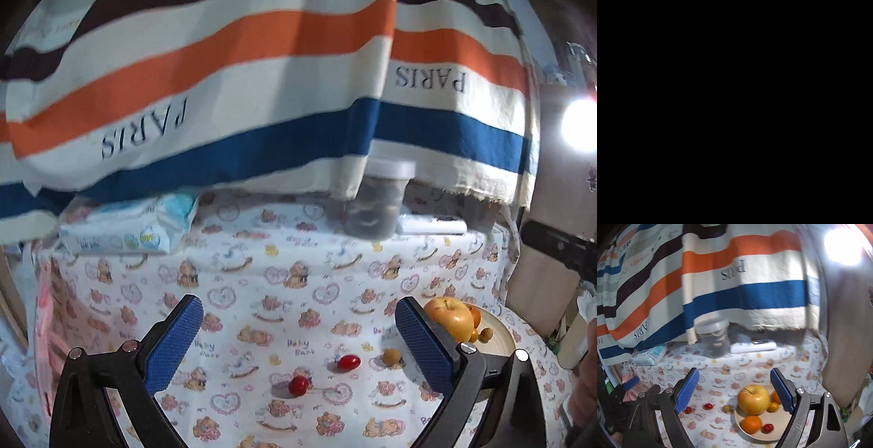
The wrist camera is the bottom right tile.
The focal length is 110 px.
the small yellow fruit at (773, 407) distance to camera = 23.2 centimetres.
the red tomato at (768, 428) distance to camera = 17.9 centimetres.
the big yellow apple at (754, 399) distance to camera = 22.6 centimetres.
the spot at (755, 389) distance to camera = 25.5 centimetres.
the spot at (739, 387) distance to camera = 33.1 centimetres.
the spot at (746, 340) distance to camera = 36.1 centimetres.
